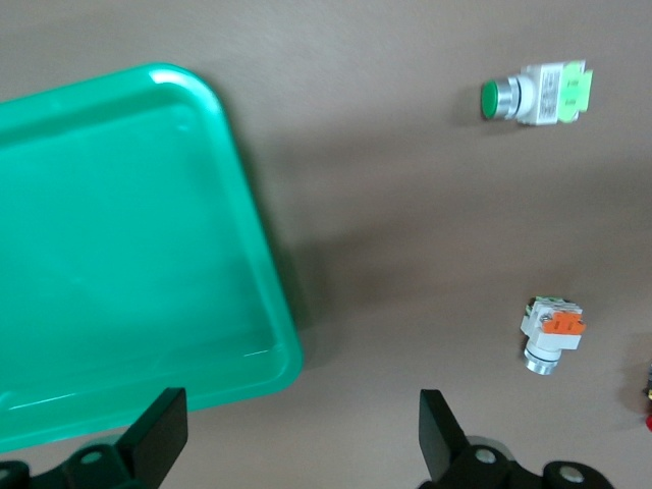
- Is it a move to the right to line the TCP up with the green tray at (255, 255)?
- no
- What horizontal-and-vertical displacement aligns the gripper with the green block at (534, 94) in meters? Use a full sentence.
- The horizontal and vertical correction to target the green block at (534, 94) is 0.146 m right and 0.156 m up.
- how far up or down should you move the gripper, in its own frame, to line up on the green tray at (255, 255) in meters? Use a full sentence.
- In tool coordinates, the vertical delta from the gripper's pointing axis to the green tray at (255, 255) is 0.046 m up.
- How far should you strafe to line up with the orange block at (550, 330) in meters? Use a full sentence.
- The left-right offset of the orange block at (550, 330) with respect to the end effector is 0.192 m right.
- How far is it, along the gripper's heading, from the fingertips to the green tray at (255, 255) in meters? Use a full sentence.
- The approach depth from the fingertips to the green tray at (255, 255) is about 0.131 m.
